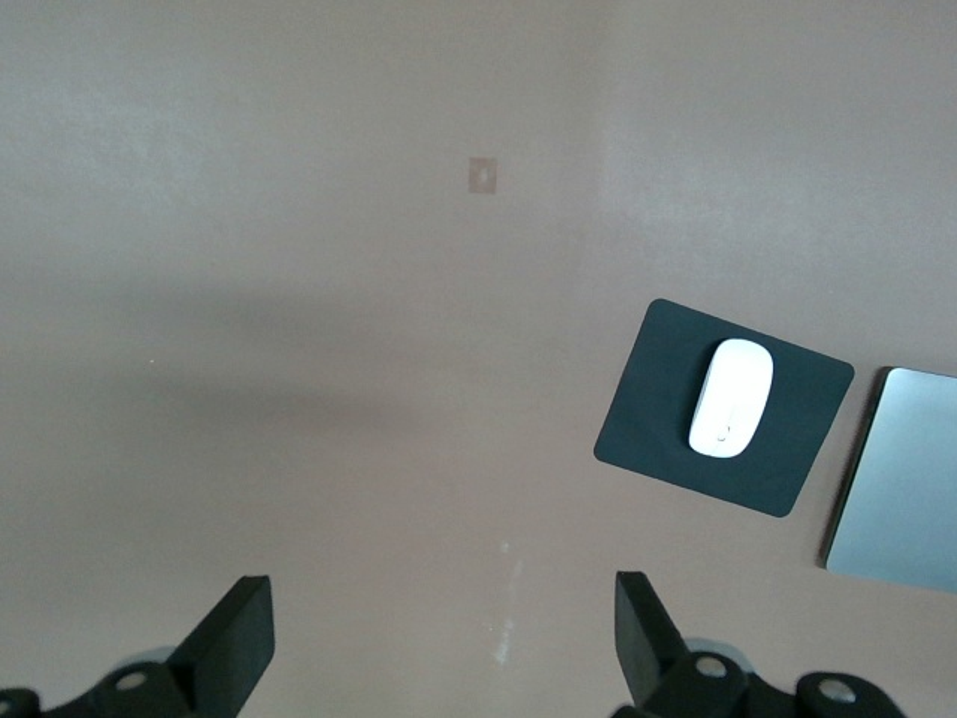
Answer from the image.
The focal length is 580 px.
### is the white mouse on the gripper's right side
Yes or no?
yes

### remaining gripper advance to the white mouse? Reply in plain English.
Something like 14.2 inches.

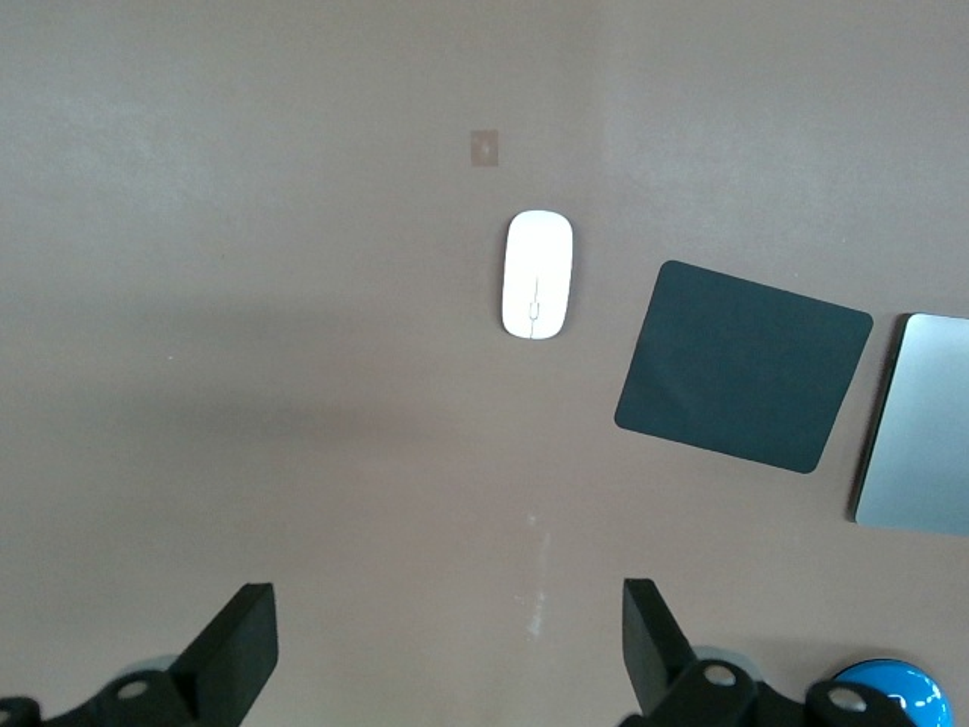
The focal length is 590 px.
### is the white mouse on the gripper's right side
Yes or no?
yes

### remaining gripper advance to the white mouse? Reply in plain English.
Something like 14.2 inches.

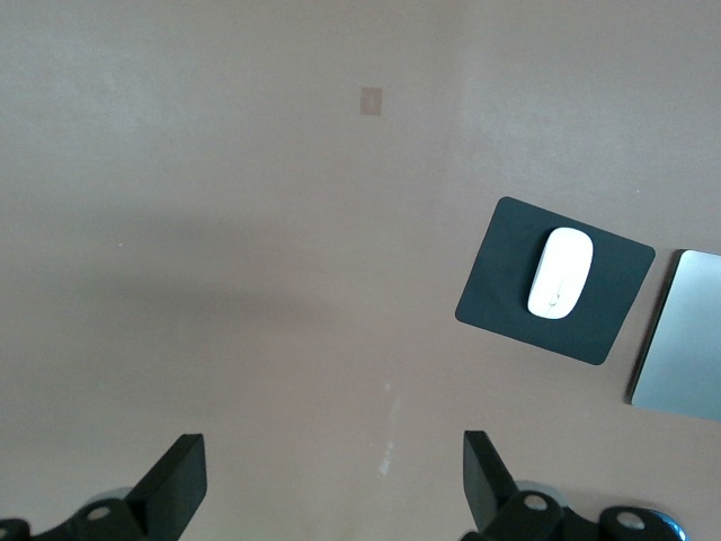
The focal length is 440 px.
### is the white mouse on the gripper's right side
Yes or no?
yes

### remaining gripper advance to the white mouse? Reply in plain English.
Something like 14.0 inches.

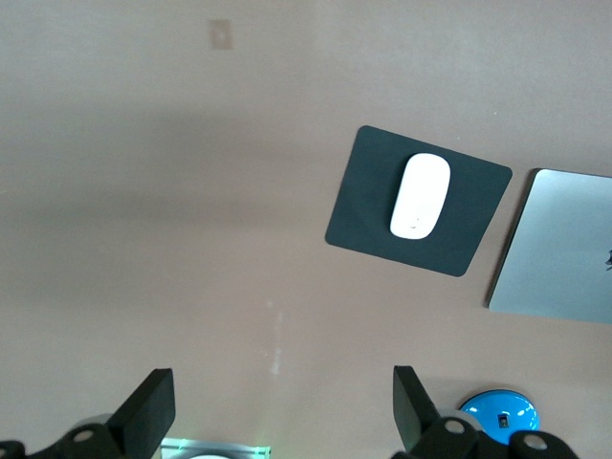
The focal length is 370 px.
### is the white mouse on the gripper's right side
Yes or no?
yes

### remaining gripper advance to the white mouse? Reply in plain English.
Something like 12.0 inches.

